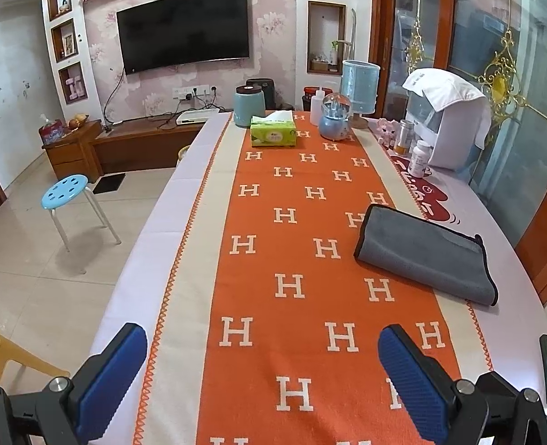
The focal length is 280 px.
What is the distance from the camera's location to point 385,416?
10.45 inches

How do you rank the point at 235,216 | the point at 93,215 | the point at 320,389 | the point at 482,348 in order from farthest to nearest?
1. the point at 93,215
2. the point at 235,216
3. the point at 482,348
4. the point at 320,389

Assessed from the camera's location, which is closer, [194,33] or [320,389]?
[320,389]

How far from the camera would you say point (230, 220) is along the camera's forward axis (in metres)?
0.551

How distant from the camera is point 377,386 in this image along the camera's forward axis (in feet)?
0.984

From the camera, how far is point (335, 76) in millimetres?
2021

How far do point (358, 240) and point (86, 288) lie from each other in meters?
1.499

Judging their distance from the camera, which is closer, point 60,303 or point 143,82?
point 60,303

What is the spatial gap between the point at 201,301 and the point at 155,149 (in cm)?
206.8

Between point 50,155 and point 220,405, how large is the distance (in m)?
2.739

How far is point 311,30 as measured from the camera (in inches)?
71.91

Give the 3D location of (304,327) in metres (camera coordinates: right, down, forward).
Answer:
(0.045, 0.149, 0.372)

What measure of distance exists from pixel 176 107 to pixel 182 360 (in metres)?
2.403

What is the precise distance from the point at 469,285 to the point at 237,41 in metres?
2.226

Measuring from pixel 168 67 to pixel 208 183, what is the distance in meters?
2.005

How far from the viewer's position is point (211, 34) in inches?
71.28

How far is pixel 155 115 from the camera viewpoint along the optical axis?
7.553 ft

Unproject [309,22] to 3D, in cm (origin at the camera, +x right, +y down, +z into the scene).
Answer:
(30.6, -159.5, 176.2)

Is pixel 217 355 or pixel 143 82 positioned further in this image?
pixel 143 82

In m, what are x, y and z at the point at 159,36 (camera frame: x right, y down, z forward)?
(-0.900, -1.568, 1.764)

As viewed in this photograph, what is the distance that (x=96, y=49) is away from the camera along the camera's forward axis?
5.825 feet

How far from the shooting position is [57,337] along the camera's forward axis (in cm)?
103.4

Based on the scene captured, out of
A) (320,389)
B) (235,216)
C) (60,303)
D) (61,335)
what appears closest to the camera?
(320,389)
